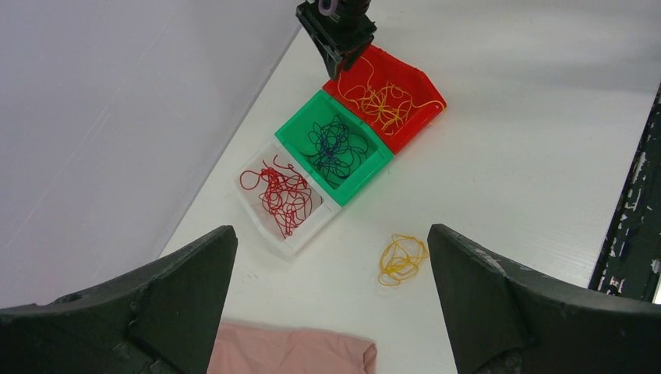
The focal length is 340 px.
Prompt: Where along the depth axis is the point at [573, 226], counting from the camera in mm? Reply in plain English.
Response: Approximately 433 millimeters.

Prompt: How far is the point at [173, 339] from me, looking through this camera in mm? Reply in plain English.
Response: Depth: 90 millimeters.

Prompt: Could you work out the distance between the point at [173, 339] and the point at [573, 226] in mm? Reply in plain English.
Response: Around 491 millimeters.

Prompt: quick q: the point at [283, 26] farther from cam than the point at [492, 212]? (Y/N)
Response: Y

Prompt: What's the camera depth reading for the point at [442, 176] in mm? Reply in plain English.
Response: 532 millimeters, roughly.

Prompt: Camera-to-point at [372, 206] range in mm? Reply in plain English.
Response: It's 560 millimeters away.

